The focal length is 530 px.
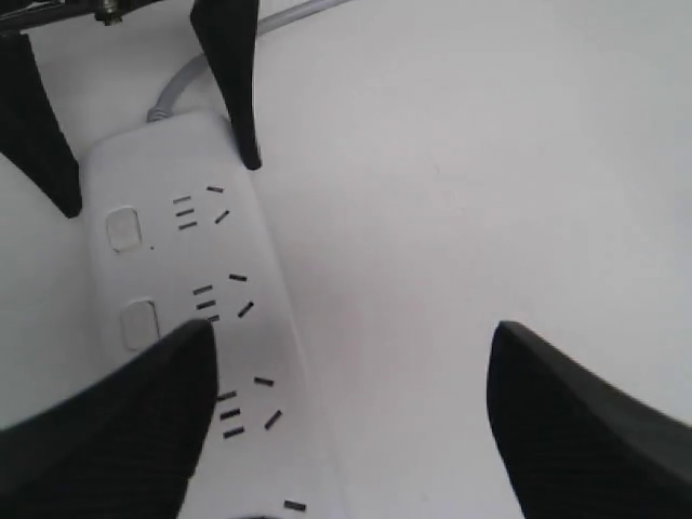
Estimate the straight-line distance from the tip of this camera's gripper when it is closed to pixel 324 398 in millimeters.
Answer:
109

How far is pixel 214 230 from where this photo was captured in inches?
8.81

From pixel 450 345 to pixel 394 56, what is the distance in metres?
0.160

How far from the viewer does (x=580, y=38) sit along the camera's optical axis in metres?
0.297

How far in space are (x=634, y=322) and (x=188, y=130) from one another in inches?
8.51

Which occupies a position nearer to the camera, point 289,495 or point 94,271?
point 289,495

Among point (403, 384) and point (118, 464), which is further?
point (403, 384)

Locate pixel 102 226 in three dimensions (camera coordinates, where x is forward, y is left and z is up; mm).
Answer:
(226, 102, 4)

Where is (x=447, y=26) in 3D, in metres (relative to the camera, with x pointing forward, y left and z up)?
(0.301, -0.057, 0.118)

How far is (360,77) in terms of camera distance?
28.8 centimetres

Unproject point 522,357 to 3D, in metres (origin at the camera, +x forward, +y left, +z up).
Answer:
(0.100, -0.033, -0.023)

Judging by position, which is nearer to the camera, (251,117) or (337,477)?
(337,477)

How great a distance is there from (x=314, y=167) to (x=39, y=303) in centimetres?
14.0

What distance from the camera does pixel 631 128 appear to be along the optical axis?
0.898ft

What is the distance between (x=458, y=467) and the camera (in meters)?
0.212

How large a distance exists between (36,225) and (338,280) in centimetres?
14.7

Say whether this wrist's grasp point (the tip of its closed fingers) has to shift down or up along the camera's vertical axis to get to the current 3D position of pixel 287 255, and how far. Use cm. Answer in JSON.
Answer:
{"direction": "up", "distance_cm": 2.5}

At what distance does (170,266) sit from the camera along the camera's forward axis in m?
0.218

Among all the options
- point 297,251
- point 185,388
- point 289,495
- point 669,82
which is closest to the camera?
point 185,388

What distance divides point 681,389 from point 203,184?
0.219 metres

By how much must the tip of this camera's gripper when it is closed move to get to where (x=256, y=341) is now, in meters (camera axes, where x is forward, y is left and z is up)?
(0.086, 0.036, -0.007)

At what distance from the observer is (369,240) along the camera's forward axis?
0.820 ft

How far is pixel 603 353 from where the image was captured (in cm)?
22.9

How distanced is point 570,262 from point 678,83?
0.124m

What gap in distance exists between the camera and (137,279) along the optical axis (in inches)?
8.51

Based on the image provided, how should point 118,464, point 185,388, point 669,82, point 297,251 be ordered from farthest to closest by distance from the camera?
point 669,82 > point 297,251 > point 185,388 > point 118,464

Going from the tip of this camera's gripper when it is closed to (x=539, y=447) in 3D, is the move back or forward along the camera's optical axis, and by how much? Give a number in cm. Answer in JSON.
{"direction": "back", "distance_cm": 2.5}
